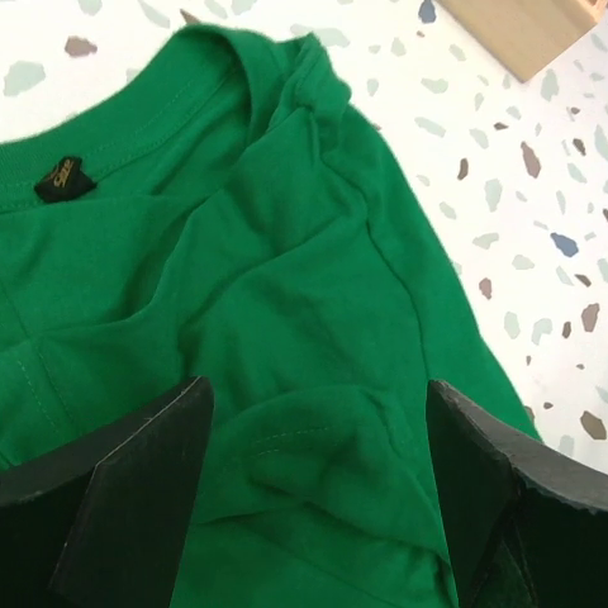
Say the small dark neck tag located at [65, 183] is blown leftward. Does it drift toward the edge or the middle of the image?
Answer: the edge
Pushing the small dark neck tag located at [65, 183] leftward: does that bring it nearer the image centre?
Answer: no
